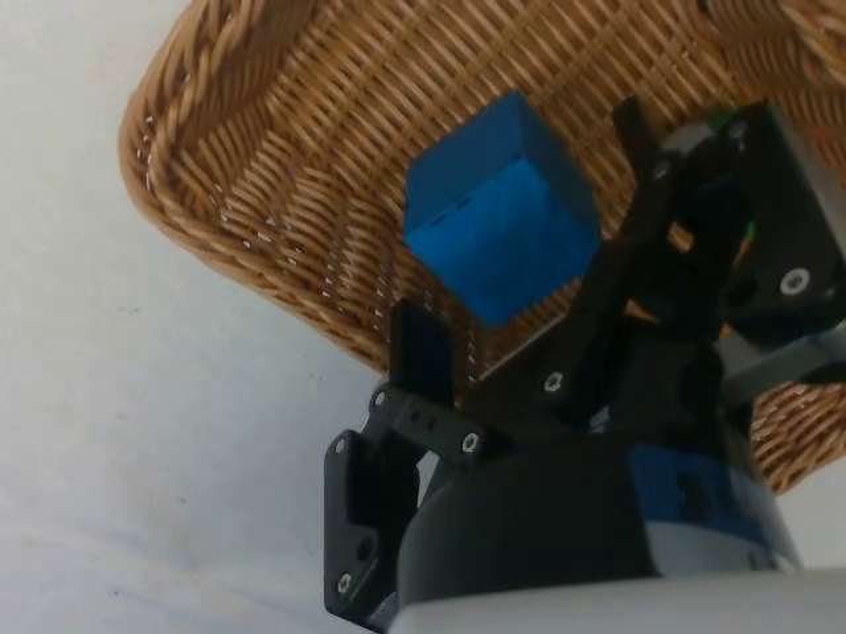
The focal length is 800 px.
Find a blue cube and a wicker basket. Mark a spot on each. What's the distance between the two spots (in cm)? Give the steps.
Blue cube: pixel (500, 210), depth ≈ 25.6 cm
Wicker basket: pixel (280, 115), depth ≈ 29.4 cm
Difference across the image ≈ 8.6 cm
Depth difference = 29.4 - 25.6 = 3.8 cm
Straight-line distance = √(difference across the image² + depth difference²) = √(8.6² + 3.8²) = 9.4 cm
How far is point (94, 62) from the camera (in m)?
0.295
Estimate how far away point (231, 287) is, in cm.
36.2
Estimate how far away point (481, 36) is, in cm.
27.7
